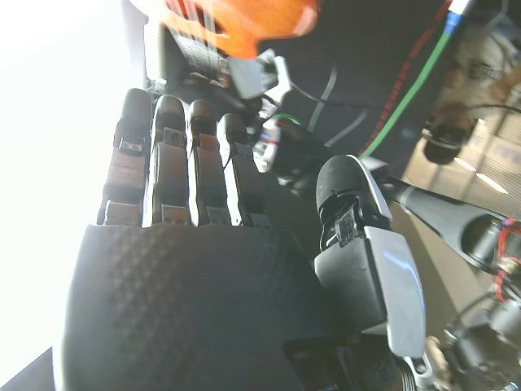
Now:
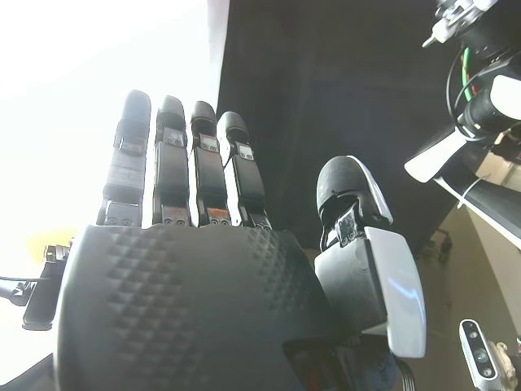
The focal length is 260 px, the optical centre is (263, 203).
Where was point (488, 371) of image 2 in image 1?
[422, 367]
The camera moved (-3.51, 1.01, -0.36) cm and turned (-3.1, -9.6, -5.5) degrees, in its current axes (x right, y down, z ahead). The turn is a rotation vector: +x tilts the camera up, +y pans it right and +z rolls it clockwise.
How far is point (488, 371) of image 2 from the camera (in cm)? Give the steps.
In image 1: (422, 367)
Lens distortion: too large to triangulate
Estimated depth ≈ 25.5 cm
